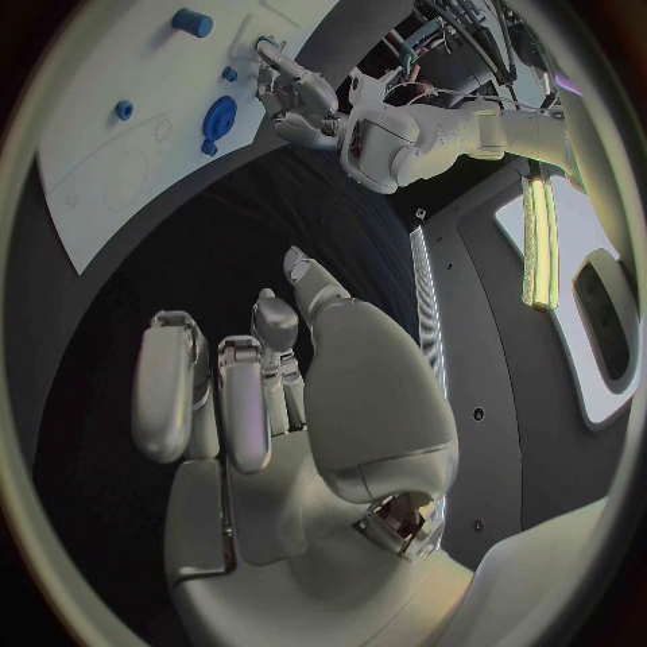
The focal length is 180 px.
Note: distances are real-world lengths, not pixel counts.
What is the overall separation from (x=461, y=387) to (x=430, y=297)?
3.223 ft

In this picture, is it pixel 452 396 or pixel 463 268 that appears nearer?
pixel 452 396

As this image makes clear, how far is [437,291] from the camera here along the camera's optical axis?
179.4 centimetres

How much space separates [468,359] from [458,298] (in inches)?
22.99

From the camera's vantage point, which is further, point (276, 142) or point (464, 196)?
point (464, 196)

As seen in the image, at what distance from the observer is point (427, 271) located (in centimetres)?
208.9

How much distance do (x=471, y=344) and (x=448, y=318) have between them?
1.184ft

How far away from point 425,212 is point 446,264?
1.219 metres

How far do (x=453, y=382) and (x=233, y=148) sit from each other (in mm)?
1689

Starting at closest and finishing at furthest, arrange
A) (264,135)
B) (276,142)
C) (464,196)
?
(264,135), (276,142), (464,196)

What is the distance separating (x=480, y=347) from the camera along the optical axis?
1123 mm

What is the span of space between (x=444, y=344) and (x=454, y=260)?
0.945 m

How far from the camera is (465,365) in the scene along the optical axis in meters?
1.168

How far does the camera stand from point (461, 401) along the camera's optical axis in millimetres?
1068

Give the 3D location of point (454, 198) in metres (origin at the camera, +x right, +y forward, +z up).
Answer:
(2.272, 2.256, 1.668)

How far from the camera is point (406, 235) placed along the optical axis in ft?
9.048

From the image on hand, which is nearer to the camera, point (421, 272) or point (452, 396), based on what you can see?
point (452, 396)

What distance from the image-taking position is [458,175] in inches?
79.71

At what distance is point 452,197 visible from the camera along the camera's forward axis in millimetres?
2261

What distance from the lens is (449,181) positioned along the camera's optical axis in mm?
2133

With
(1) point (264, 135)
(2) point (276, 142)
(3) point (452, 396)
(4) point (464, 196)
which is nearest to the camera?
(1) point (264, 135)

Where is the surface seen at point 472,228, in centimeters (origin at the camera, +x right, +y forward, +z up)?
(195.5, 170.1, 97.0)

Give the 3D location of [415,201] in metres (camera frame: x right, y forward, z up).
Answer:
(1.624, 2.528, 1.635)
